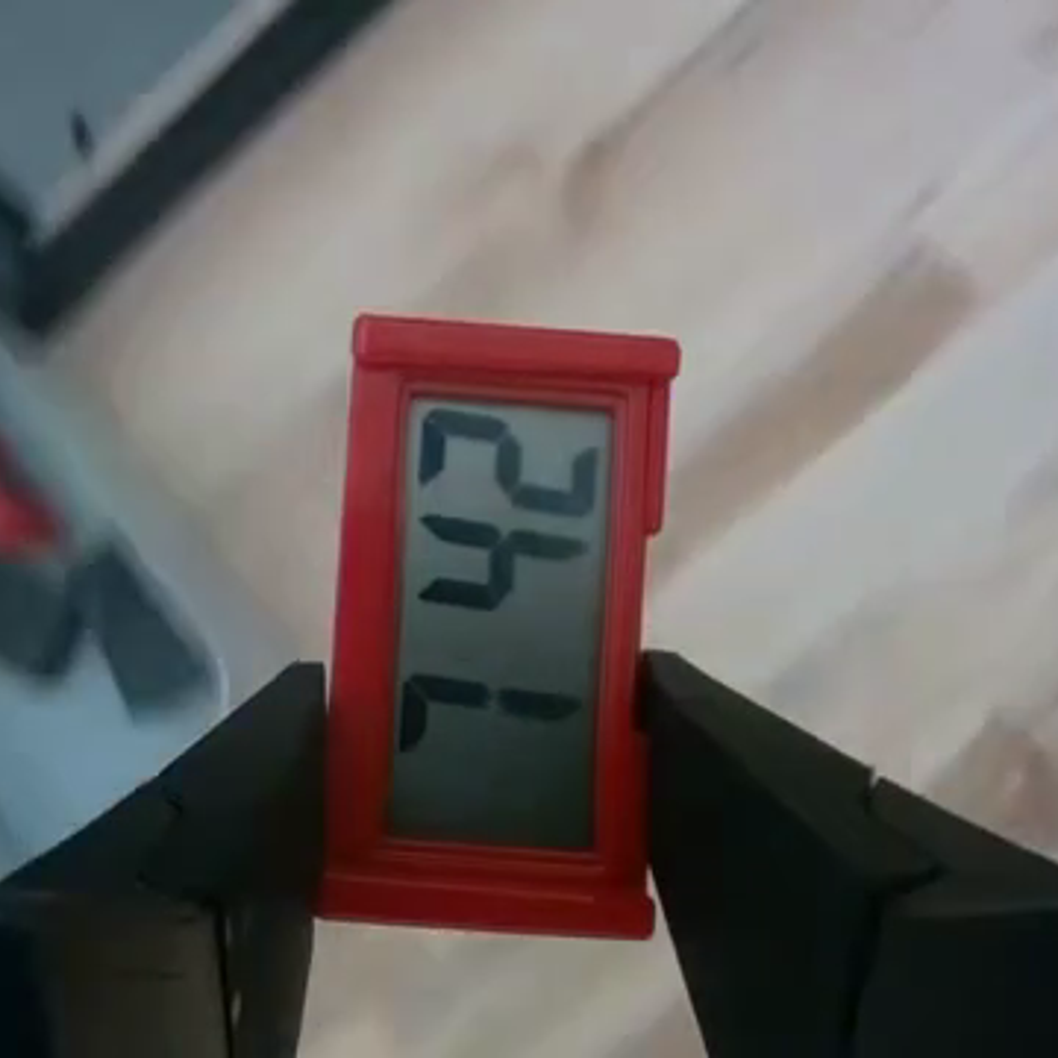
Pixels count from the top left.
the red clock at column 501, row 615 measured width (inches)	1.2
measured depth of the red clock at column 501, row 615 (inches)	3.8
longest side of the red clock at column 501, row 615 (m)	0.060
